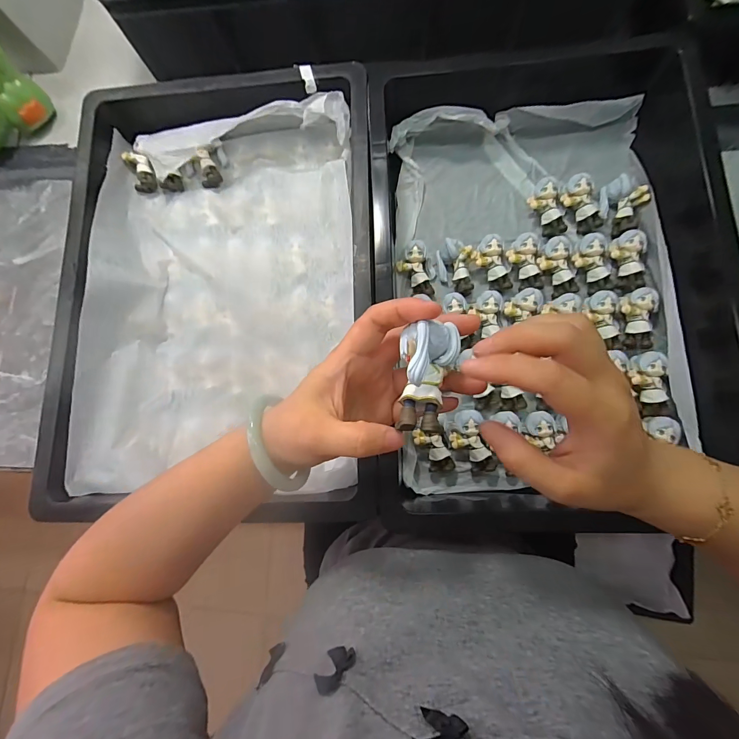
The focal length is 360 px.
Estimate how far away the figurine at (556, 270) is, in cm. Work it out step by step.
Opposite edges: (551, 237), (561, 295)
Real span ≈ 6.2 cm
Span in the image = √((561 - 551)² + (295 - 237)²) = 59 px
Distance from the camera = focal length · real span / span in the image = 360 · 6.2 / 59 = 37.8 cm
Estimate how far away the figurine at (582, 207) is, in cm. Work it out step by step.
Opposite edges: (575, 175), (591, 232)
Real span ≈ 6.6 cm
Span in the image = √((591 - 575)² + (232 - 175)²) = 59 px
Distance from the camera = focal length · real span / span in the image = 360 · 6.6 / 59 = 40.3 cm
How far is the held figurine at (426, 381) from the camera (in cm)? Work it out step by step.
Opposite edges: (431, 320), (426, 435)
Real span ≈ 6.0 cm
Span in the image = √((431 - 426)² + (435 - 320)²) = 115 px
Distance from the camera = focal length · real span / span in the image = 360 · 6.0 / 115 = 18.8 cm
